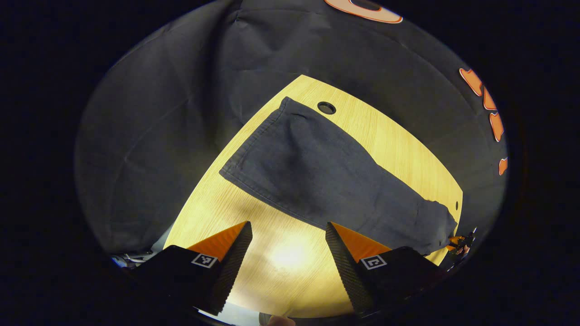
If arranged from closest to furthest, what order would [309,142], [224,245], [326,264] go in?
[224,245] → [326,264] → [309,142]

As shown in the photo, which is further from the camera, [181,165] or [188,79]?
[181,165]

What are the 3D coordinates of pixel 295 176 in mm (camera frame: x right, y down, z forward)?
(11, 19, 226)

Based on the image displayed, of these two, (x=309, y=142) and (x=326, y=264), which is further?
(x=309, y=142)

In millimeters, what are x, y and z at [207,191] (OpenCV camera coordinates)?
(-120, 43, 186)

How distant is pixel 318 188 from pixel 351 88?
42.2 centimetres

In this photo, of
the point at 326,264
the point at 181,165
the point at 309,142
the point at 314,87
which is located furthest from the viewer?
the point at 181,165

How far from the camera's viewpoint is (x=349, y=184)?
238mm

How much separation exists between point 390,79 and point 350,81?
0.482 ft

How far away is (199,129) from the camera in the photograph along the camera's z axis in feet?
1.74

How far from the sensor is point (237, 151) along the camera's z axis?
0.21 m

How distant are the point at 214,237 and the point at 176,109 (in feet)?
1.64

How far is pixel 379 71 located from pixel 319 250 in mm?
536

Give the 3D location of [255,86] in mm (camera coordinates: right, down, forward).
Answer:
(-141, -381, 514)

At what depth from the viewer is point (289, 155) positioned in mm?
237

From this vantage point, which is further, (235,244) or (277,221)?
(277,221)

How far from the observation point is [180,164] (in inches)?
20.98

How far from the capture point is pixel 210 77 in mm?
390

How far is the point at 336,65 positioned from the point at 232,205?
52.4cm

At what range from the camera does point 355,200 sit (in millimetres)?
226

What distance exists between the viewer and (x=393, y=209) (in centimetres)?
22.5

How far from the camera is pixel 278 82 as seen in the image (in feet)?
1.64

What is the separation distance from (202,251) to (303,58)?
592 millimetres
